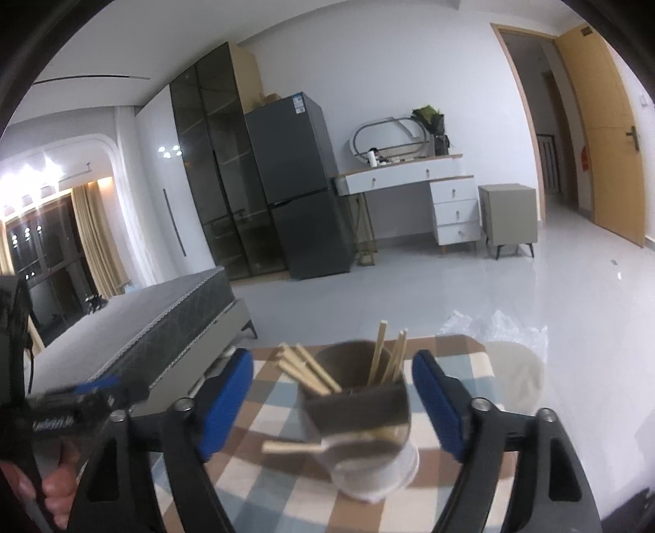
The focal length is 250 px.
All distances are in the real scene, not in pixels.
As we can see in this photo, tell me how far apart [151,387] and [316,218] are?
4.824ft

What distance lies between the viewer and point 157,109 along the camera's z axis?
166.5cm

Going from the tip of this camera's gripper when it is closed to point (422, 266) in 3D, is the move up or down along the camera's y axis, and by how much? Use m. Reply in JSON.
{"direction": "up", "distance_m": 0.167}

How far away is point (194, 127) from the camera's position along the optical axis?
5.578 ft

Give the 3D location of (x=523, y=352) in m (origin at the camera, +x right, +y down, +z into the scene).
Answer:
(0.514, 0.182, 0.526)

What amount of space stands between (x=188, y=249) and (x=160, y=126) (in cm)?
140.8

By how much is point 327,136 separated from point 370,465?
2.16m

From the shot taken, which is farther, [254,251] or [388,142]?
[254,251]

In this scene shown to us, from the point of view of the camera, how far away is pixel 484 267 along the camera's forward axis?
1419 millimetres

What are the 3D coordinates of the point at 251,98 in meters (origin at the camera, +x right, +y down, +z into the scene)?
(-0.711, -1.602, 1.657)

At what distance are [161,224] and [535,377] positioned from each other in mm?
3145

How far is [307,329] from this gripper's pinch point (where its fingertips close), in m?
1.20

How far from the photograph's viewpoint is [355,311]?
1.37 metres

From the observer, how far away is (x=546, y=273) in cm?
111.6

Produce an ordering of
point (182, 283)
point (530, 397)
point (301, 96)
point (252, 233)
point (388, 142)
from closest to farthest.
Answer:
point (530, 397)
point (182, 283)
point (301, 96)
point (388, 142)
point (252, 233)

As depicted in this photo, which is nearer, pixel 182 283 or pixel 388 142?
pixel 182 283

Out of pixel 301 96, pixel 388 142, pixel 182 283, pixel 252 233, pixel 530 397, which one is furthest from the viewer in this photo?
pixel 252 233

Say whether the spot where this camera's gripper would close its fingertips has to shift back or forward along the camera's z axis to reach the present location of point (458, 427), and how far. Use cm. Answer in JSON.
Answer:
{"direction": "back", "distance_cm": 6.5}

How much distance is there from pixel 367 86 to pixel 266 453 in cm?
235.3

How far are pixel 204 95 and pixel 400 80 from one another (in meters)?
1.69

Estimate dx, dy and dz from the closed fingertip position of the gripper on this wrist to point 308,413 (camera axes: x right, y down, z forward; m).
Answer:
(-0.027, 0.093, 0.102)

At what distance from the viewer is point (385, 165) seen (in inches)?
60.95

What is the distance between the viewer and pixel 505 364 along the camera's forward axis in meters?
0.52

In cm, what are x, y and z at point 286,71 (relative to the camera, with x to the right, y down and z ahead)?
(-44.1, -196.4, 168.7)

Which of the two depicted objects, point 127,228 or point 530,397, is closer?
point 530,397

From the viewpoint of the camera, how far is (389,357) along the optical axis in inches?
9.31

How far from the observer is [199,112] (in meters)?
1.63
